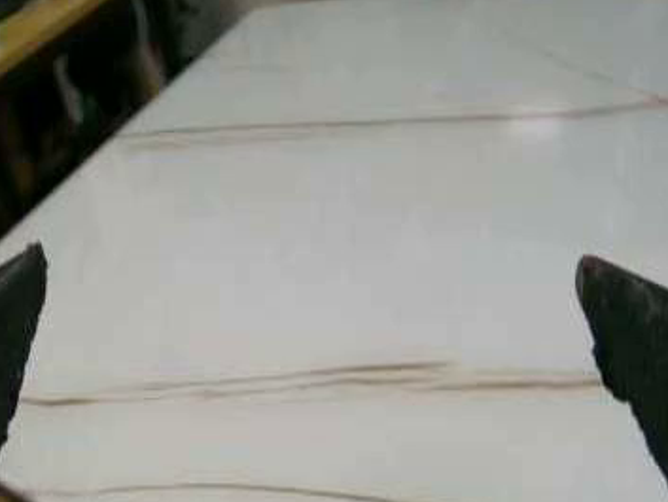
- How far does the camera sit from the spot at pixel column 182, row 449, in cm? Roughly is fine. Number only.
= 42
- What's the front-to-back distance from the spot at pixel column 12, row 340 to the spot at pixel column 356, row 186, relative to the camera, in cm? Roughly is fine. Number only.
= 52
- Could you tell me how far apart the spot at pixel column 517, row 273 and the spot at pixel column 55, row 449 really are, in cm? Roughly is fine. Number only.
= 37
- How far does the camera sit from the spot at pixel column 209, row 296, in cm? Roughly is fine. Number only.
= 54
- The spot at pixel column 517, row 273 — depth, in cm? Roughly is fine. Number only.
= 49
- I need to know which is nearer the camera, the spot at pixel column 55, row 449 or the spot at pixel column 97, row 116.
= spot at pixel column 55, row 449
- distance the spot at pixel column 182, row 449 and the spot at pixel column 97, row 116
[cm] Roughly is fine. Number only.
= 216
